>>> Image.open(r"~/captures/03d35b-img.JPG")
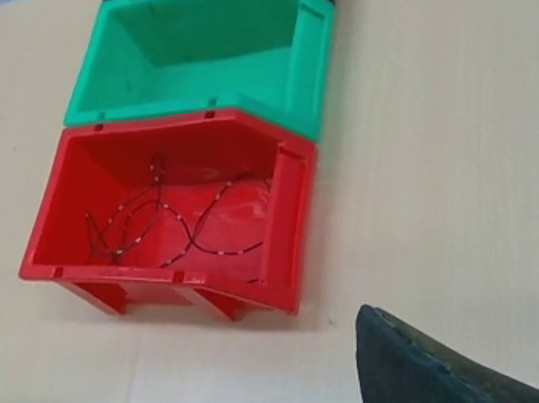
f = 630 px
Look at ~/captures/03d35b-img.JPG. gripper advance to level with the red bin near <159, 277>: 14.4cm.
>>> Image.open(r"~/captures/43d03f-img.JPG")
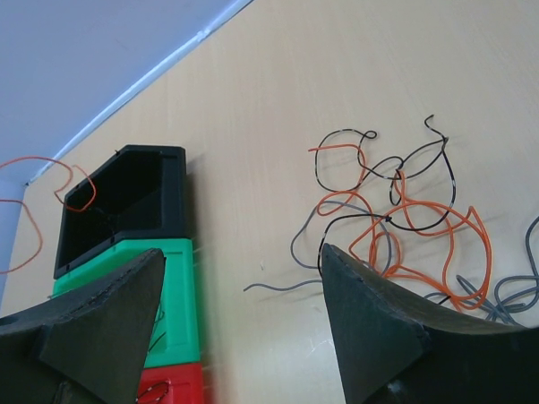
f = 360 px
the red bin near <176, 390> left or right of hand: Left.
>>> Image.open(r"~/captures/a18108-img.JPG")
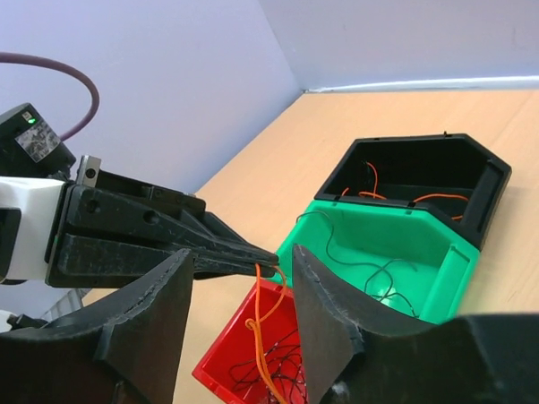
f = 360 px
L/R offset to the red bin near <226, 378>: 2.2cm left.
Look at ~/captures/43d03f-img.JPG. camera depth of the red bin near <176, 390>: 29.8cm.
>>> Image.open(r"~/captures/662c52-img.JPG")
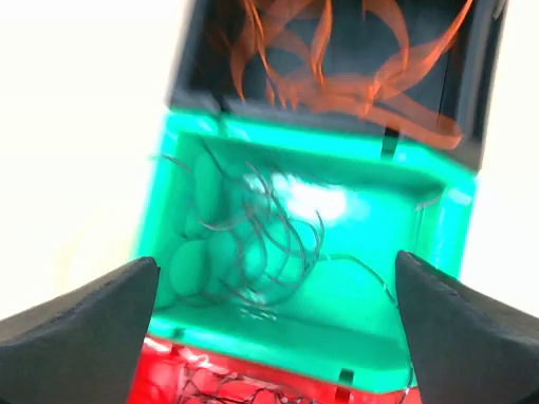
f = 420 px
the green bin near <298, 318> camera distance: 28.2cm.
